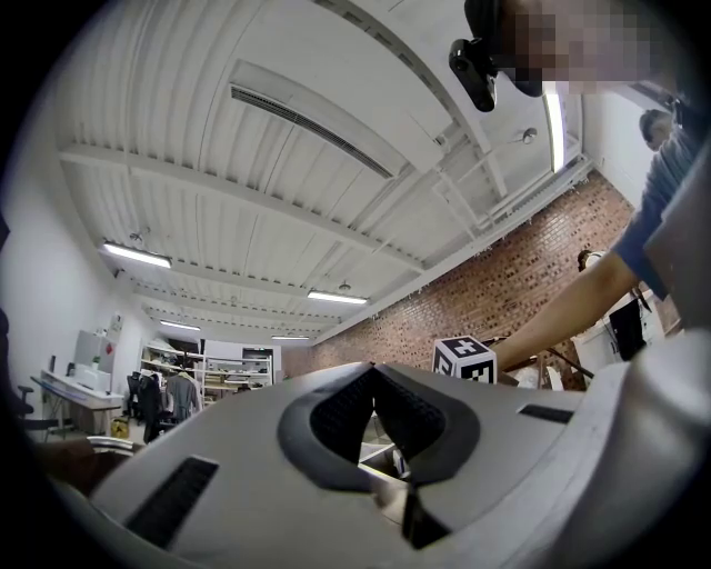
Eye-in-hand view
> For the spot at 344,145 and the spot at 223,348, which is farther from the camera?
the spot at 223,348
> For the spot at 384,183 and the spot at 462,259, which is farther from the camera?
the spot at 462,259
> For the spot at 384,165 and the spot at 352,200, which is farther from the camera?
the spot at 352,200
> Find the distance between the spot at 338,128 and the camera.
around 0.85 m
> Estimate the true distance between the spot at 384,165 and the spot at 352,200.
around 0.66 m
> Distance from the spot at 338,128 to the spot at 344,145?
around 0.16 m
